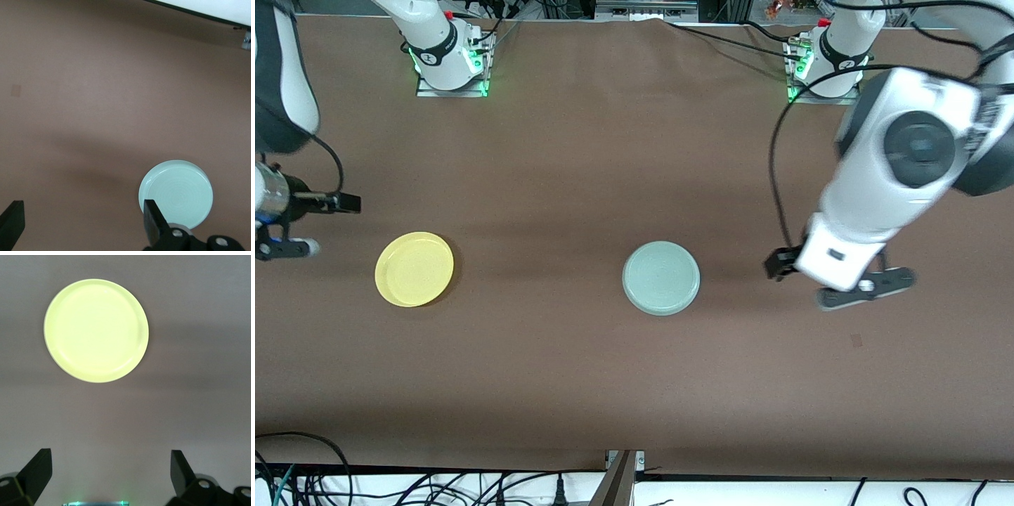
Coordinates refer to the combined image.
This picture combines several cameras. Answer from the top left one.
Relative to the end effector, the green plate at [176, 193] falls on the right.
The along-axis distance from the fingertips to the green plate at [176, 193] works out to 30 centimetres.
